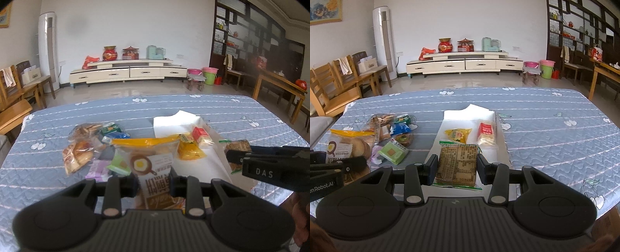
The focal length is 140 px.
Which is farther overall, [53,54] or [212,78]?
[212,78]

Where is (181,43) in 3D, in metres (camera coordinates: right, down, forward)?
(0.553, -1.882, 2.450)

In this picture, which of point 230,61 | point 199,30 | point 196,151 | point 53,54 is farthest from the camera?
point 230,61

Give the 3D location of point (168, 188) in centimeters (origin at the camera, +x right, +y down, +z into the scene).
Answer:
(1.2, 4.3, 11.7)

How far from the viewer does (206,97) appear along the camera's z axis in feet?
2.347

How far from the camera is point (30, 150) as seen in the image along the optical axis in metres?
0.327

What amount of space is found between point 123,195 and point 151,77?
106.28 inches

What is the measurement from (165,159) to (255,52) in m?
4.402

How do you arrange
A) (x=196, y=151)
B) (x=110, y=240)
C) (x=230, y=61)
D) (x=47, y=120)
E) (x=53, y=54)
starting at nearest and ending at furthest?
(x=110, y=240) < (x=196, y=151) < (x=47, y=120) < (x=53, y=54) < (x=230, y=61)

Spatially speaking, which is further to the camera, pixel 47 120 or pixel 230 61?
pixel 230 61

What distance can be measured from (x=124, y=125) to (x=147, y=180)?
0.361 m

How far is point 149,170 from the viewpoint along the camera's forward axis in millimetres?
114

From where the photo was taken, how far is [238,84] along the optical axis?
2.754 meters

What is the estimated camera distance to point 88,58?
2189 millimetres

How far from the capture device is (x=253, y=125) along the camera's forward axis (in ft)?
1.702

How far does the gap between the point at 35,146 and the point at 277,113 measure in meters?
3.315

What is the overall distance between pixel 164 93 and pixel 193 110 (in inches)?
67.07

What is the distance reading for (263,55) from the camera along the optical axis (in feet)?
8.393

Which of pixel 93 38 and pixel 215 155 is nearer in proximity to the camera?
pixel 215 155

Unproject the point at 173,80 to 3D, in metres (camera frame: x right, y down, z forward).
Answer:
(0.386, -1.130, 2.766)

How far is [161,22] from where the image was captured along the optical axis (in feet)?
6.978

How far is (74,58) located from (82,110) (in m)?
2.418

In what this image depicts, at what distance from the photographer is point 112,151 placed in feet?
1.176
